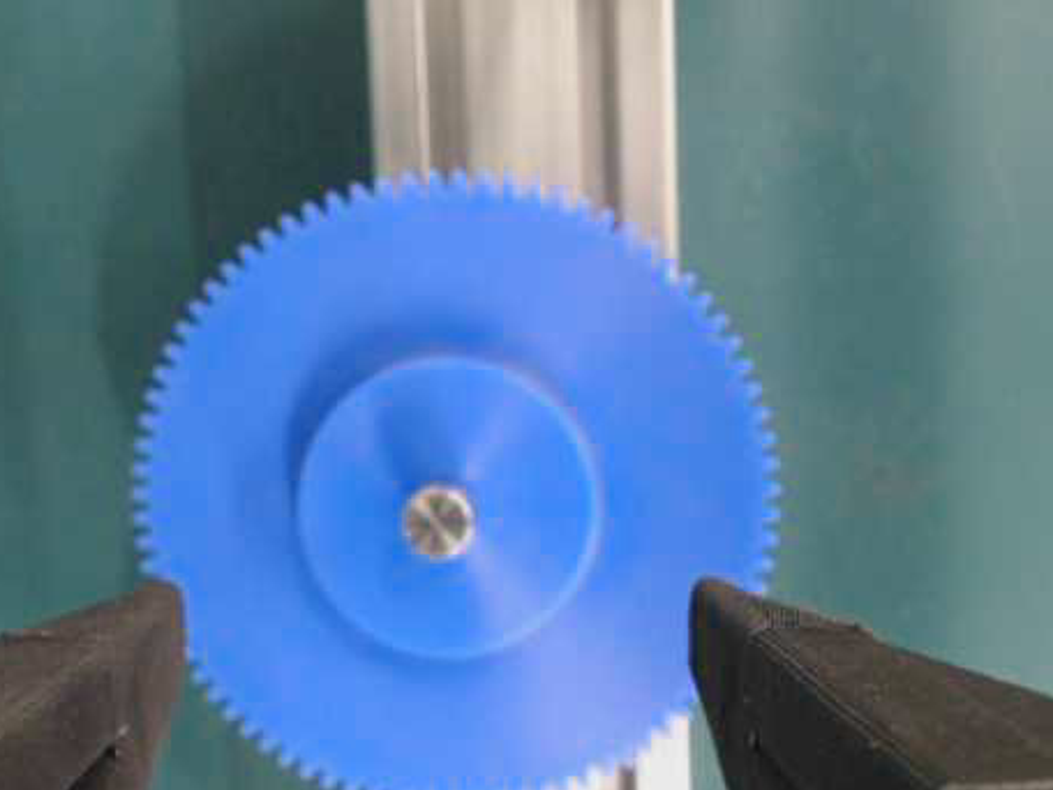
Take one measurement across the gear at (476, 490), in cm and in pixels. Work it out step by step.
True span: about 12.0 cm
Endpoints: (139, 499), (771, 483)
Span in the image = sqrt((771 - 139)^2 + (499 - 483)^2) = 632 px
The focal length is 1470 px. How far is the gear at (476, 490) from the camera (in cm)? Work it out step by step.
Depth = focal length * true span / span in the image = 1470 * 12.0 / 632 = 27.9 cm
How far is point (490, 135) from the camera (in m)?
0.29
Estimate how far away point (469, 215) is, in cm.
26.9
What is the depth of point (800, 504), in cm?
32.8
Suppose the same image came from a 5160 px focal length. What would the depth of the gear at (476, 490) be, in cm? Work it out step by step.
Depth = focal length * true span / span in the image = 5160 * 12.0 / 632 = 98.0 cm
